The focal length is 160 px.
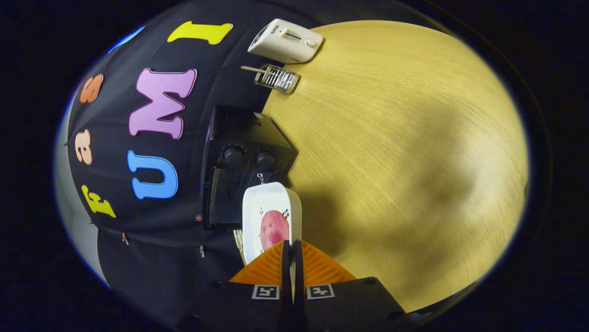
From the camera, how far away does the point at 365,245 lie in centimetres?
19.9

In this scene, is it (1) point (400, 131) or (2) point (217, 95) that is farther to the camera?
(2) point (217, 95)

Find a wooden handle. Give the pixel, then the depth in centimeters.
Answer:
(250, 69), 39.9 centimeters

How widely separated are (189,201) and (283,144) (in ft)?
2.679

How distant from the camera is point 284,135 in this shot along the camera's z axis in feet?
1.389

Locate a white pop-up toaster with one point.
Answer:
[286,40]

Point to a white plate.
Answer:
(260, 208)

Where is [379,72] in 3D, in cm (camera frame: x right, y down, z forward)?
(13.5, -17.5, 19.1)

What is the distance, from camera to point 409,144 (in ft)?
0.540

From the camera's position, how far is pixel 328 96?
0.961 ft

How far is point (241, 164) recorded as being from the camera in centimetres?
30.6

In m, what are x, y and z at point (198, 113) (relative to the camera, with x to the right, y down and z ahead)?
(-0.420, -0.269, 0.595)

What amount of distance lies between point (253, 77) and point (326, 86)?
1.508ft

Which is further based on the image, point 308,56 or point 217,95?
point 217,95

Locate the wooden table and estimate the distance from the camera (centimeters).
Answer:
(394,153), 18.2 centimeters

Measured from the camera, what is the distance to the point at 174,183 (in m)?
0.709

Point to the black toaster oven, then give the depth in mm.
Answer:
(242, 153), 282 mm

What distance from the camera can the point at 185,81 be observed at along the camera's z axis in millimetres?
482

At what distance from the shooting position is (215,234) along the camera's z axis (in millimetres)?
988

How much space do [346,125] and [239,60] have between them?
60.7 cm

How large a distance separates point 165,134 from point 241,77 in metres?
0.457
